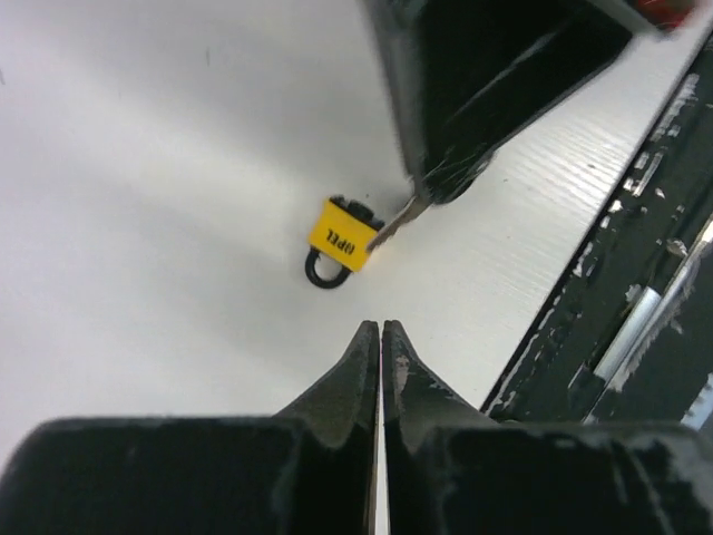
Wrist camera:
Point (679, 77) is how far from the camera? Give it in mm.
Roughly 299 millimetres.

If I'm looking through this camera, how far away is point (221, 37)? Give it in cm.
36.9 centimetres or so.

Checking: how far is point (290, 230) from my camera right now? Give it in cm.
I'd say 37.0 centimetres.

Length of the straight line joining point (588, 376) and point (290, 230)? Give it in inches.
It's about 9.5 inches.

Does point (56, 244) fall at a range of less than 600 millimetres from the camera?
yep

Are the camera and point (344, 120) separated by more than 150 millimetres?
yep

